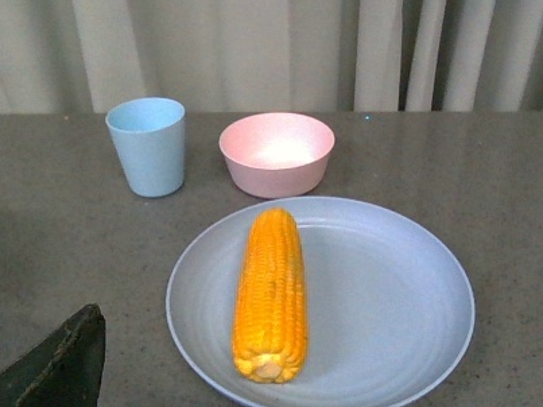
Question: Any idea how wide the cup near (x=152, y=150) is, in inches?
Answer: 2.5in

